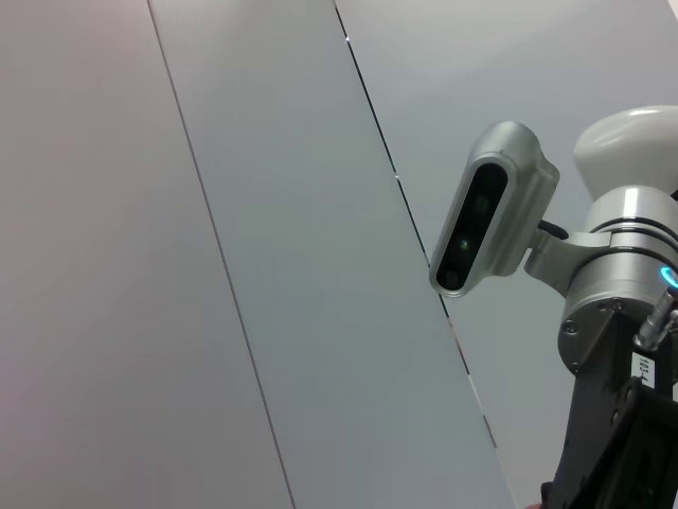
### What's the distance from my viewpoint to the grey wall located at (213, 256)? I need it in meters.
0.581 m

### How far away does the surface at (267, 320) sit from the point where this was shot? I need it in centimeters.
60.9 cm

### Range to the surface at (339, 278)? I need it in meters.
0.730 m

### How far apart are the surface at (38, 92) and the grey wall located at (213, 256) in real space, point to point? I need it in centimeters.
19.0 cm

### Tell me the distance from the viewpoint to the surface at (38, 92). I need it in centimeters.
49.3 cm

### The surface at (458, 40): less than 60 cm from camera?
no

